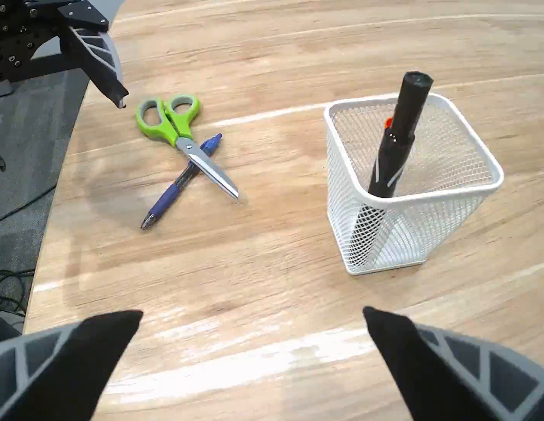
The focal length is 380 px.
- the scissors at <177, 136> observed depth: 39 cm.
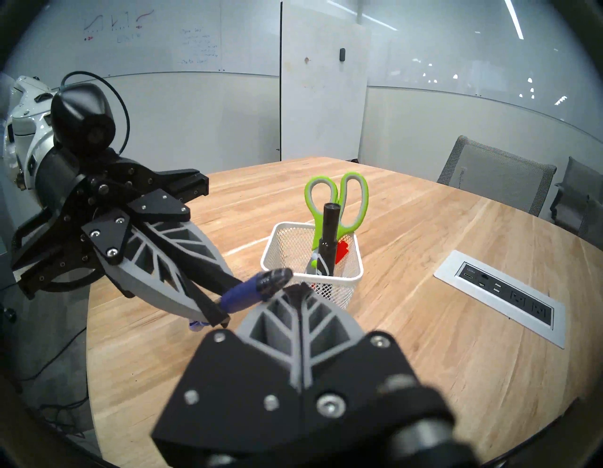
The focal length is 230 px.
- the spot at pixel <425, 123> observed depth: 229 cm.
